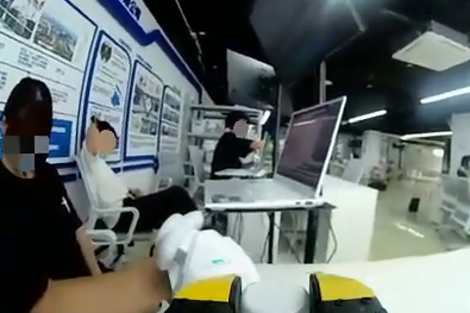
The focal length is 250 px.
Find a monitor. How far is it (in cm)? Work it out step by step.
Location: (312, 135)
Edges: (297, 183), (320, 104)
Apparent span = sqrt((320 - 297)^2 + (183 - 104)^2) = 82 px
Actual span ≈ 22.1 cm
Distance from the camera = focal length * actual span / apparent span = 250 * 22.1 / 82 = 67.4 cm
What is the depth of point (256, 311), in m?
0.094
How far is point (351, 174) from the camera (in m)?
2.678
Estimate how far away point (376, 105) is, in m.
4.853
